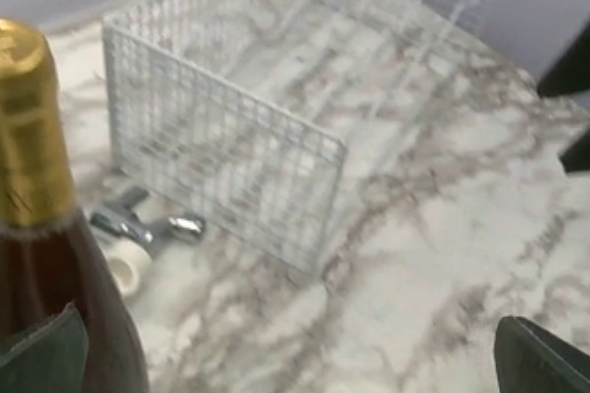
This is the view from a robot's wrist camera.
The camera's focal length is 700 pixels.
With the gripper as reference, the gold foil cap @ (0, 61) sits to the left.
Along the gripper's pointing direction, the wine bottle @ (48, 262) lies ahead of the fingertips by 8.0 cm.
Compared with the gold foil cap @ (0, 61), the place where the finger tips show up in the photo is lower.
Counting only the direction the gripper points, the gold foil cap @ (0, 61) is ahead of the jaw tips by 8.3 cm.
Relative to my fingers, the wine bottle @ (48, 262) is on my left.
